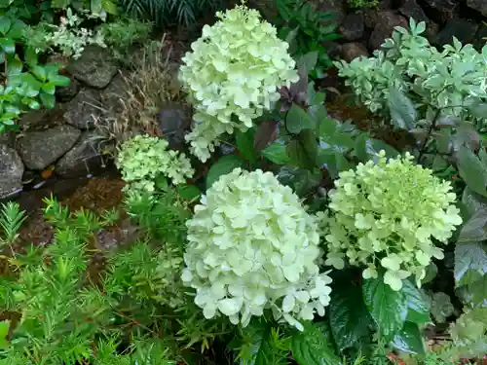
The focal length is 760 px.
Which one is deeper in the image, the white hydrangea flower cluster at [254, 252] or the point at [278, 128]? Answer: point at [278, 128]
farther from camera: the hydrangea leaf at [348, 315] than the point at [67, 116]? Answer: No
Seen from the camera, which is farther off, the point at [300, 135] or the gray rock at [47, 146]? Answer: gray rock at [47, 146]
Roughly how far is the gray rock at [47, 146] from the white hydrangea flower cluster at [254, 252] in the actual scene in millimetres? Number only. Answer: 1362
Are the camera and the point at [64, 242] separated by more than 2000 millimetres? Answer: No
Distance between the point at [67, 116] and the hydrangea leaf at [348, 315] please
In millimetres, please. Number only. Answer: 1362
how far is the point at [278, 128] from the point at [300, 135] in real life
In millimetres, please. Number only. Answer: 74
